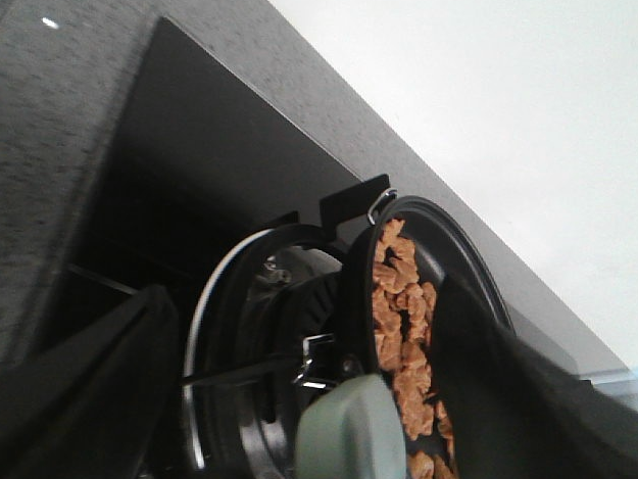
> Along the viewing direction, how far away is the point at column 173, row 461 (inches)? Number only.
8.1
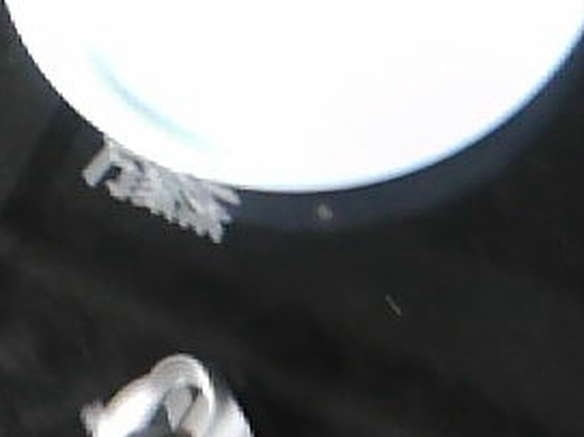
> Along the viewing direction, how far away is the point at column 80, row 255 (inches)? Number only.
12.6
